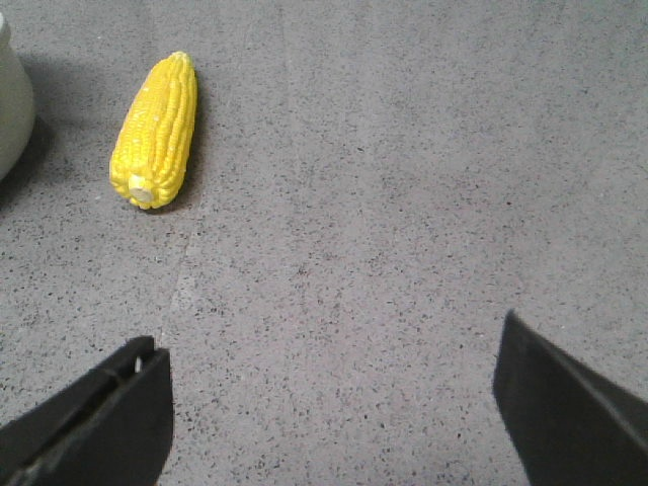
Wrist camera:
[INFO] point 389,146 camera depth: 0.425 metres
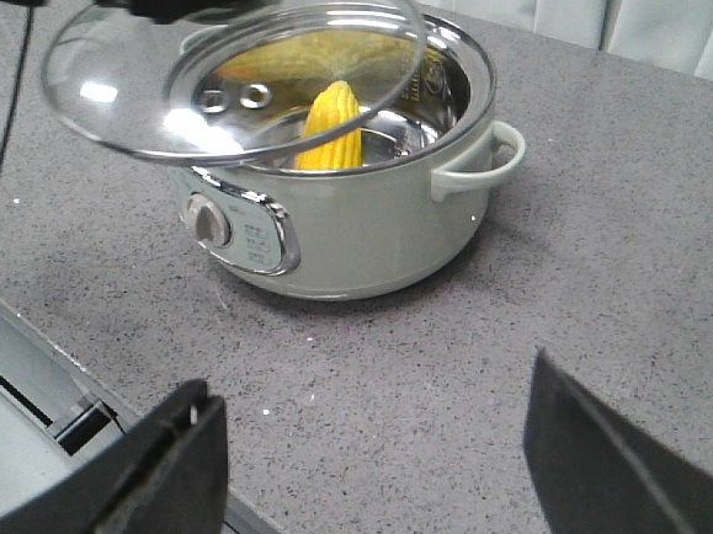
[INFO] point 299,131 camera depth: 0.534 metres
